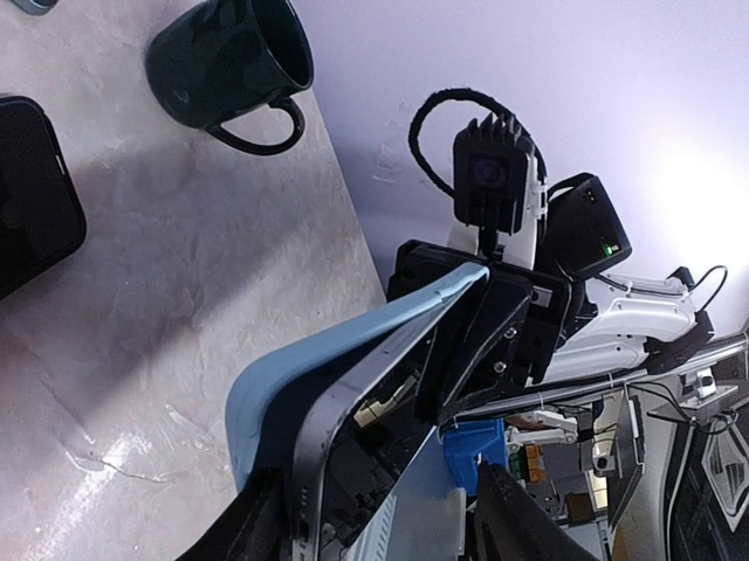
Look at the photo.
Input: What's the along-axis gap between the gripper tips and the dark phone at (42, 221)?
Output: 0.065 m forward.
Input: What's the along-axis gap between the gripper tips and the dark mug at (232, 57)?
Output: 0.176 m forward.
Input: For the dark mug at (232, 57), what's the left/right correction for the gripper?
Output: Best guess: 0.082 m left.
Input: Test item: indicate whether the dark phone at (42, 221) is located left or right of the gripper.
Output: The dark phone at (42, 221)? left.
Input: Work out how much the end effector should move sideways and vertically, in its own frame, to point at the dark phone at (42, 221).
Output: Shift 0.136 m left and 0.052 m up.
